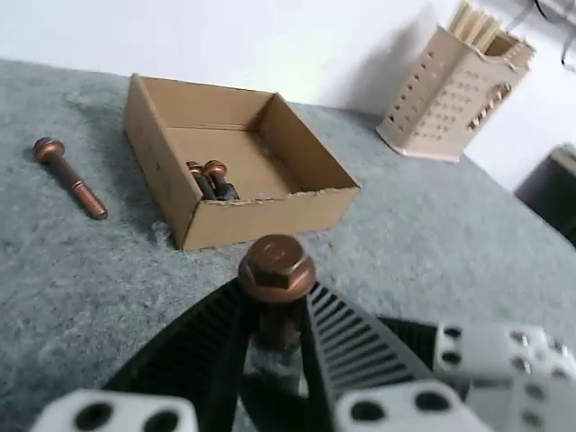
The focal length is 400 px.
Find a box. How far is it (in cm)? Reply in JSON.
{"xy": [183, 134], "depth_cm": 39.5}
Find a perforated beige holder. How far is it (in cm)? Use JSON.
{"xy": [456, 85], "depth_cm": 51.7}
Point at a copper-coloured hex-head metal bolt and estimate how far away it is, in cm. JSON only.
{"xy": [49, 148], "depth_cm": 28.7}
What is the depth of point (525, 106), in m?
0.814
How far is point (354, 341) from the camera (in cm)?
9.4
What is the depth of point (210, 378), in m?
0.086
